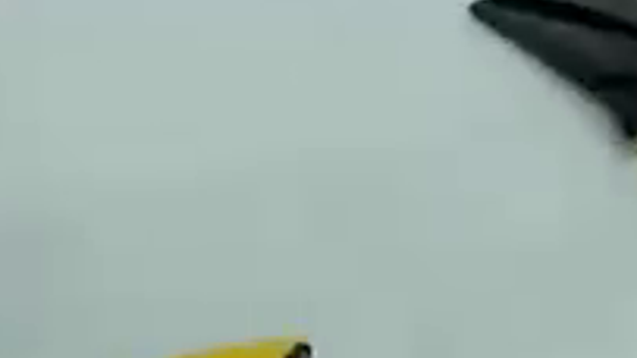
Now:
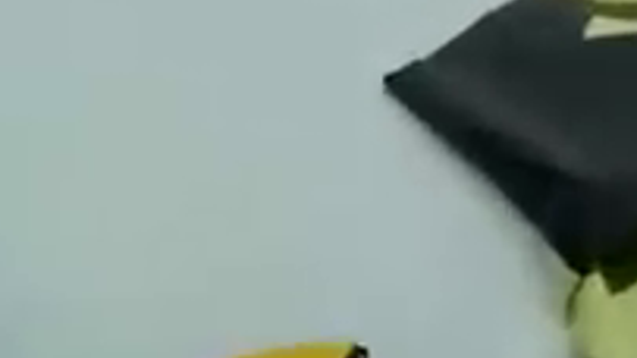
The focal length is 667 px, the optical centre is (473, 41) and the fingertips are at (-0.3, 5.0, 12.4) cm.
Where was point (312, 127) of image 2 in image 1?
[399, 70]
